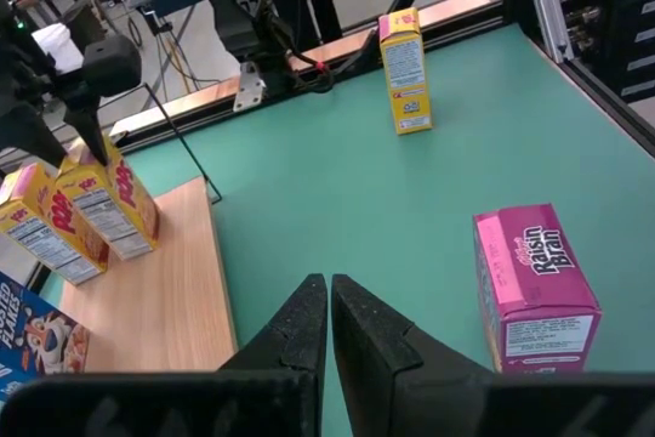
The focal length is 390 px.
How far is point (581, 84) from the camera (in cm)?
43.8
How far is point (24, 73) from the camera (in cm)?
28.0
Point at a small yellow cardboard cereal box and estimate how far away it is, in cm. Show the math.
Pixel: (107, 192)
Opposite edges: (71, 147), (149, 251)
Apparent size = √((149 - 71)² + (251 - 147)²) = 130 px
Actual size ≈ 13.3 cm
Depth = focal length · actual size / apparent size = 390 · 13.3 / 130 = 39.9 cm
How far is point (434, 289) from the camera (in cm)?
33.8
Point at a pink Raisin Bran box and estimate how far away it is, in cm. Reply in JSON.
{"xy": [540, 310], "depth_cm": 18.2}
